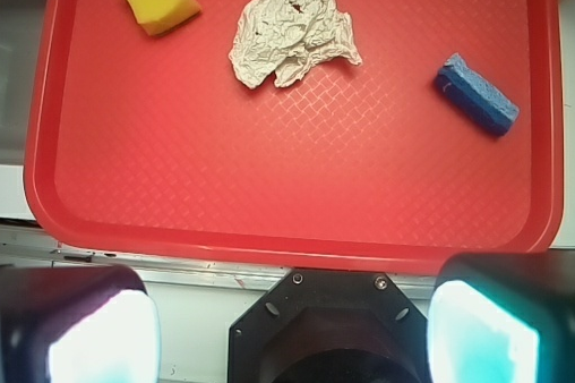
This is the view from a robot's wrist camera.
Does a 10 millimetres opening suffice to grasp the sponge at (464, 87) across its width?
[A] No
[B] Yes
A
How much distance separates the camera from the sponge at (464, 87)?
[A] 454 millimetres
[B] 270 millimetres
B
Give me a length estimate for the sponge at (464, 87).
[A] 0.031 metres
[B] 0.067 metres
B
